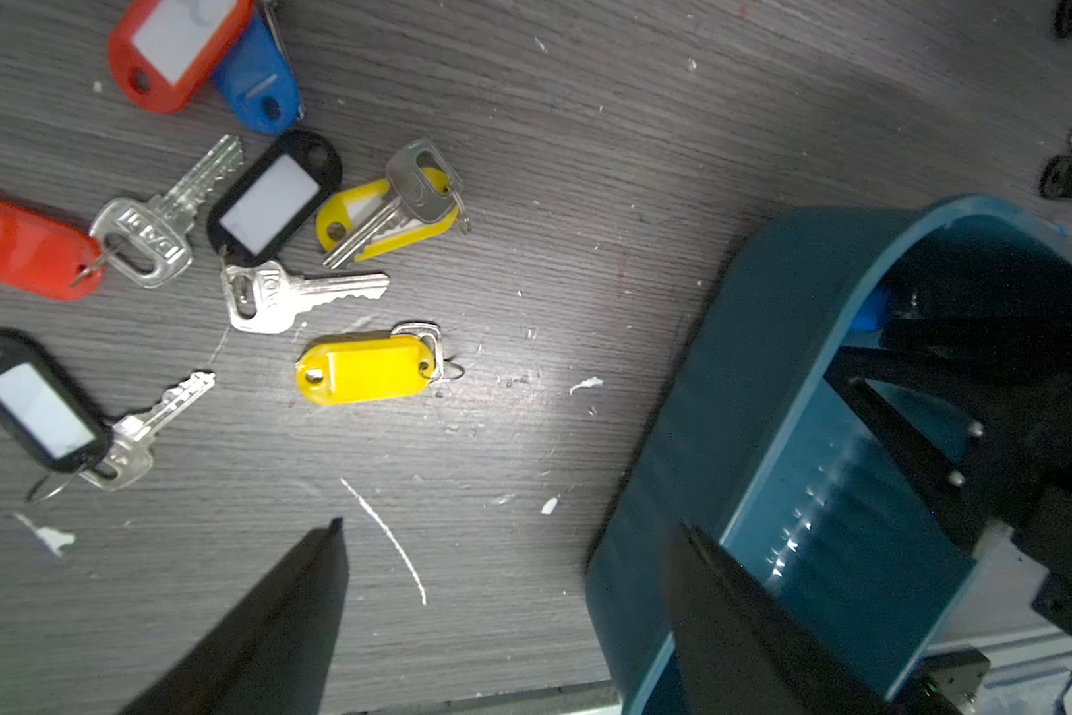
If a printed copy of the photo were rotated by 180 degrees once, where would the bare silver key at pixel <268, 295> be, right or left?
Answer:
Right.
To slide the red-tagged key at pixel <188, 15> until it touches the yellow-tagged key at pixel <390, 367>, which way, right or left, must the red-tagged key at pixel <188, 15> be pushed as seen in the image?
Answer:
Right.
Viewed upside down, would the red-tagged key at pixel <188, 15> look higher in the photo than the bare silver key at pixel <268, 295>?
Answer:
No.
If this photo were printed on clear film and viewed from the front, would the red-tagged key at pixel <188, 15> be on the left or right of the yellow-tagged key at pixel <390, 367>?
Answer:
Left.
